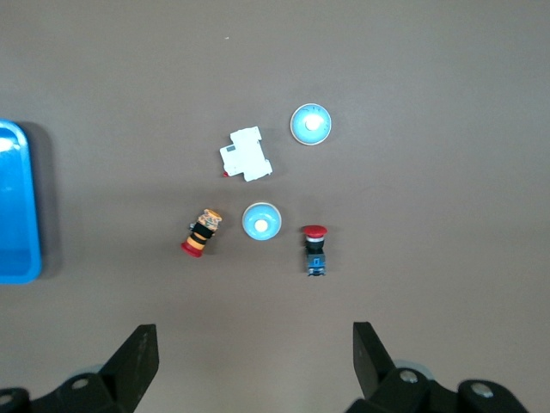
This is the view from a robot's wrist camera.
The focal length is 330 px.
Operator: Please tell me the depth of point <283, 176> as seen from the camera. Use centimetres. Reply in plain English.
Robot: Estimated at 54.7 centimeters.
Operator: How far is point <188, 288> from point <302, 297> in centimetres? Reply in plain English.
Robot: Straight line: 19.9 centimeters.
Operator: What is the Euclidean distance between point <208, 53> and point <333, 192> in centimetres? Reply in plain English.
Robot: The distance is about 29.3 centimeters.
Operator: At what distance from the camera does point <333, 192> appear in centimetres? Reply in plain English.
Robot: 55.2 centimeters from the camera.
Operator: how far away is point <208, 53> from the camera in this shot
Use centimetres. Reply in plain English.
Robot: That's 51.1 centimeters.
